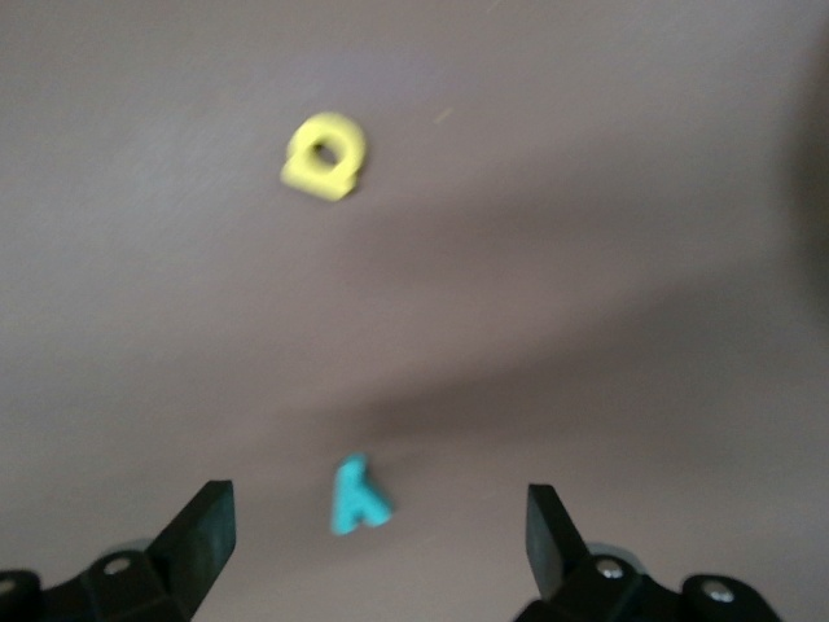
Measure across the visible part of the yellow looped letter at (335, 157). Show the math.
Physical size ≈ 2.6 cm
Edges: (291, 141), (360, 167)
Apparent size = √((360 − 291)² + (167 − 141)²) = 74 px
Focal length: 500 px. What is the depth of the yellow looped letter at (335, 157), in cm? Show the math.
Distance = focal length × physical size ÷ apparent size = 500 × 2.6 ÷ 74 = 17.6 cm
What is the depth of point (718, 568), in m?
0.231
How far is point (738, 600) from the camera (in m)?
0.093
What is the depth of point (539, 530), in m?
0.131
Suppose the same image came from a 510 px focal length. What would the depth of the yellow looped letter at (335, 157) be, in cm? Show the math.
Distance = focal length × physical size ÷ apparent size = 510 × 2.6 ÷ 74 = 17.9 cm
